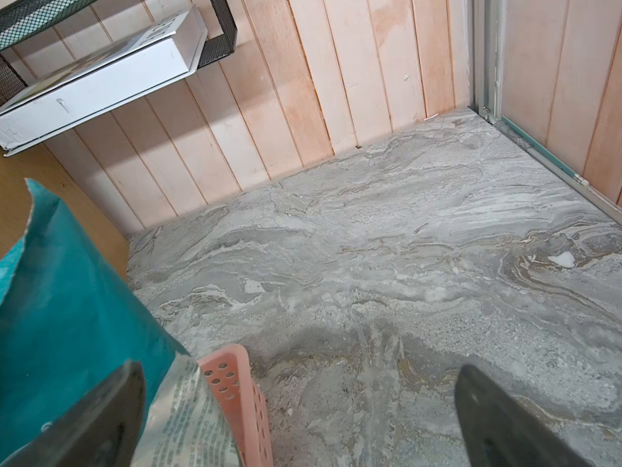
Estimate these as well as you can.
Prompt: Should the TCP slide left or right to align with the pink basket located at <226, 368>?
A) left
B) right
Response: A

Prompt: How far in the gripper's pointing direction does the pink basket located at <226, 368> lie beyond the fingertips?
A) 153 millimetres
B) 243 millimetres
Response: A

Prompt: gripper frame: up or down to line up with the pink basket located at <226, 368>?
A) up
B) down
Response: B

